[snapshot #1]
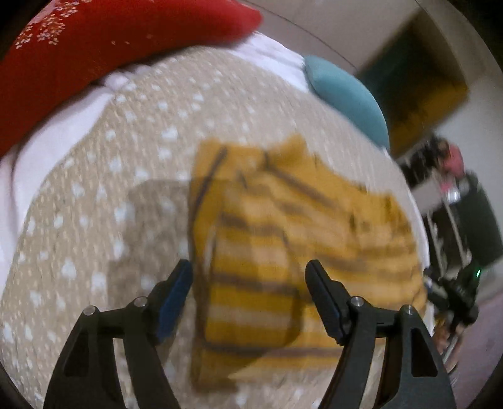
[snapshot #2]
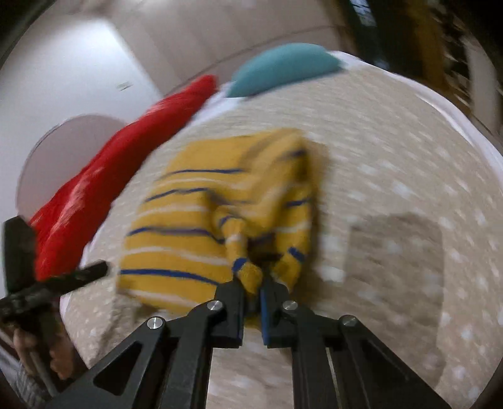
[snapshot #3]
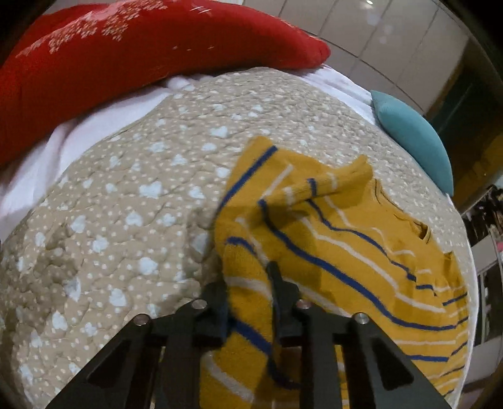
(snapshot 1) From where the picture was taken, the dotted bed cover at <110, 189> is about 13 centimeters away.
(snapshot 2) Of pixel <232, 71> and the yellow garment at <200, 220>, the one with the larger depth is pixel <232, 71>.
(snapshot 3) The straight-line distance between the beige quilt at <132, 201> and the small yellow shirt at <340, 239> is 17 centimeters.
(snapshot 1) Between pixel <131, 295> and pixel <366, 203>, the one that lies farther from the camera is pixel <366, 203>.
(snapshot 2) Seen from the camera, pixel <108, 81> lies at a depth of 128 centimeters.
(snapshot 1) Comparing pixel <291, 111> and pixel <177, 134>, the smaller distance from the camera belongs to pixel <177, 134>.
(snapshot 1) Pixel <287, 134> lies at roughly 30 centimeters from the camera.
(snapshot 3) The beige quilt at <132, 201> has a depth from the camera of 13 centimeters.
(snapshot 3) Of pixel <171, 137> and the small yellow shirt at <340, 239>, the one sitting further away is pixel <171, 137>.
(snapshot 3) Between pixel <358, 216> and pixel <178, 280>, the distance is 18 centimeters.
